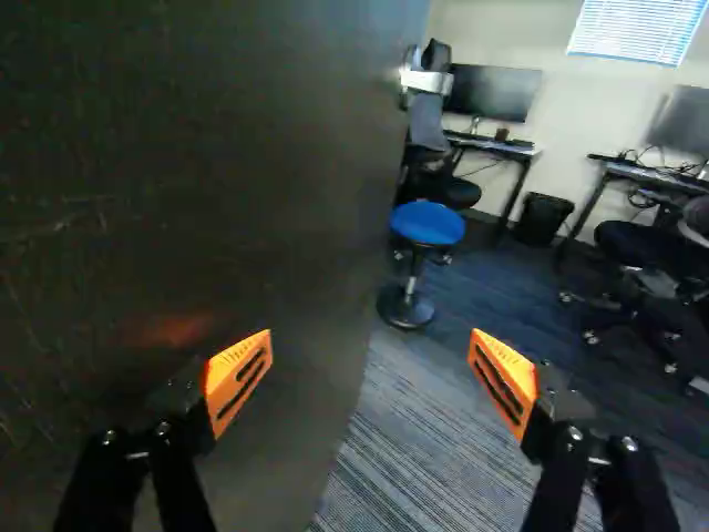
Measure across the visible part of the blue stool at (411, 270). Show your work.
True span ~ 61.0 cm
Endpoints: (394, 325), (434, 203)
Span in pixels = sqrt((434 - 394)**2 + (325 - 203)**2) = 128 px
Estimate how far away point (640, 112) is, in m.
1.842
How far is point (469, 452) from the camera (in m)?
0.909
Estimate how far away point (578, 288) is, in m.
1.871
